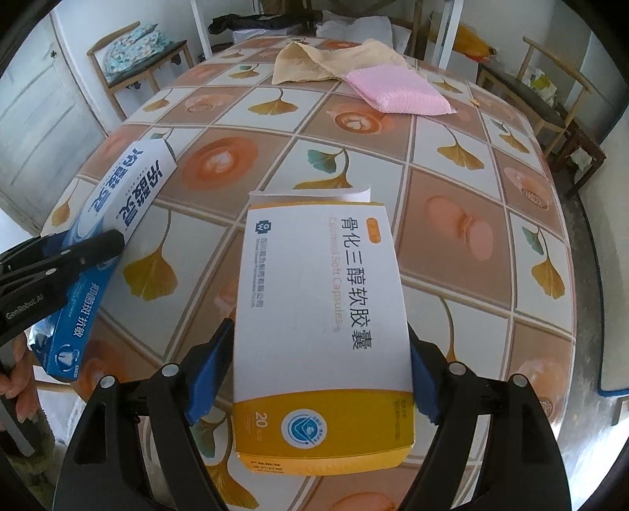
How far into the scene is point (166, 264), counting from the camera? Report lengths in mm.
141 millimetres
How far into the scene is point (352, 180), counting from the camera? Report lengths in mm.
168 millimetres
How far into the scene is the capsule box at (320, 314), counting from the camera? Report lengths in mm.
93 millimetres
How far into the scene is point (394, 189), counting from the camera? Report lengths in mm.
165 millimetres
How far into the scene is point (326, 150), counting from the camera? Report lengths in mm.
184 millimetres
